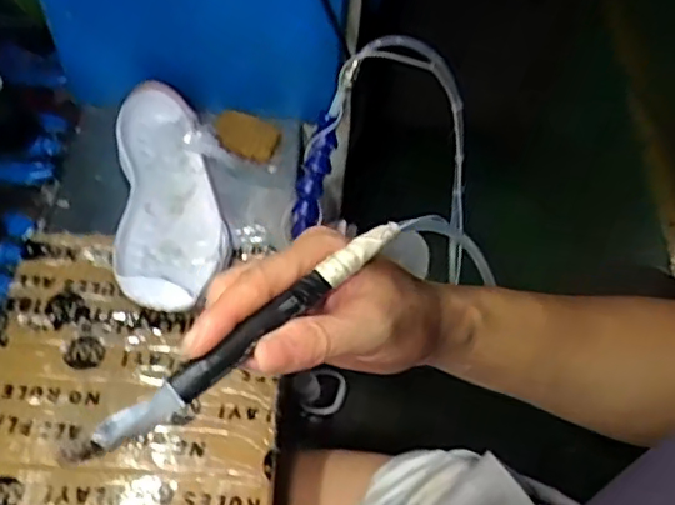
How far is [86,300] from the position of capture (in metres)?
0.616

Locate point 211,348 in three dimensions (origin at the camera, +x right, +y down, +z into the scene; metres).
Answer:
(-0.054, 0.041, 0.301)

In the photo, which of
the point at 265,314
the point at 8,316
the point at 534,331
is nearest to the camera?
the point at 265,314

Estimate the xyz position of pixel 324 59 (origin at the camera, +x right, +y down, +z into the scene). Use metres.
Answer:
(-0.013, -0.189, 0.686)

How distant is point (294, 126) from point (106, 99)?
0.202 metres

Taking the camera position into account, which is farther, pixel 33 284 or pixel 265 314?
pixel 33 284

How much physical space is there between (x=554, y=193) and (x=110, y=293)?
1.379 meters

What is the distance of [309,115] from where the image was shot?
0.755m

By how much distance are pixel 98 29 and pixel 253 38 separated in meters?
0.150

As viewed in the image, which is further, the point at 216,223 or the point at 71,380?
the point at 216,223

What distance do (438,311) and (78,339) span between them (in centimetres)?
36.0

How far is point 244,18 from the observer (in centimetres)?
66.6

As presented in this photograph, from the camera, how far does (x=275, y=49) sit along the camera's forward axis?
692 millimetres

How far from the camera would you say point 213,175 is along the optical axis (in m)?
0.691

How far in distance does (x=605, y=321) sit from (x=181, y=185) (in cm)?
41.4

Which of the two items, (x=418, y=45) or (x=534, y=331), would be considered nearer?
(x=534, y=331)

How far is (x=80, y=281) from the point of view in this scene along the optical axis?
24.59 inches

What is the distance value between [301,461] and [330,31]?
442mm

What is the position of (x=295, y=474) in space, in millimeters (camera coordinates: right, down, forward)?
(-44, 235, 741)

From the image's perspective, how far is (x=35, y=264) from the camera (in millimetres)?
628

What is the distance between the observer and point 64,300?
2.012ft

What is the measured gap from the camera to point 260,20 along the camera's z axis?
66.5cm

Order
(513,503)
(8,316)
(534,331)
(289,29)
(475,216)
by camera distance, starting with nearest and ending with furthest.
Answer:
(534,331)
(513,503)
(8,316)
(289,29)
(475,216)
